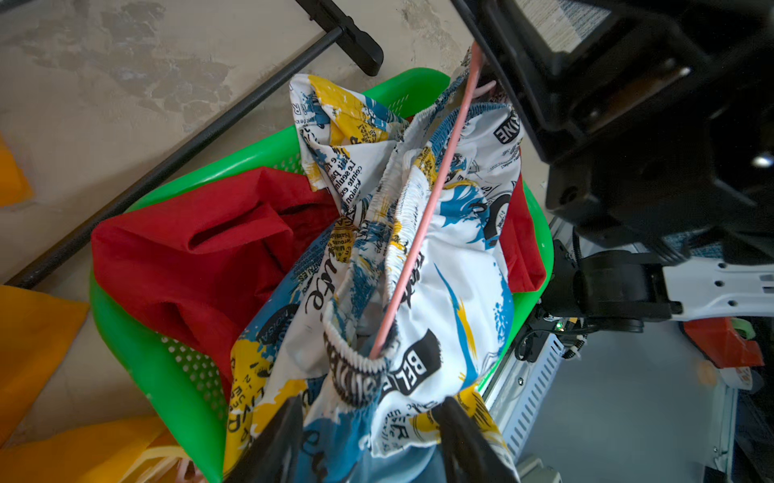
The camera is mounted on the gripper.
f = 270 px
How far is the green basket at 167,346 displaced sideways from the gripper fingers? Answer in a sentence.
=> Relative to the jaws, the side-to-side position of the green basket at 167,346 is 0.127 m left.
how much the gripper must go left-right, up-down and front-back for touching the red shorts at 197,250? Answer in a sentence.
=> I can touch the red shorts at 197,250 with my fingertips by moving 0.106 m left, 0.007 m up and 0.078 m forward.
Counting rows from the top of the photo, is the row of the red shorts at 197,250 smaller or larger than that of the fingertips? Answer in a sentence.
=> The row number is smaller for the red shorts at 197,250.
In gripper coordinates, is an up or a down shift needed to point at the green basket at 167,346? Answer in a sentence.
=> To aim directly at the green basket at 167,346, the end effector must shift, in its own frame, down.
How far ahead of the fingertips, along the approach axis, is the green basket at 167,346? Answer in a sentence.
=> Ignoring sideways offset, the green basket at 167,346 is ahead of the fingertips along the gripper's pointing direction by 0.057 m.
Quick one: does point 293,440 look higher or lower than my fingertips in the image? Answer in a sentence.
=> In the image, point 293,440 appears lower than the fingertips.
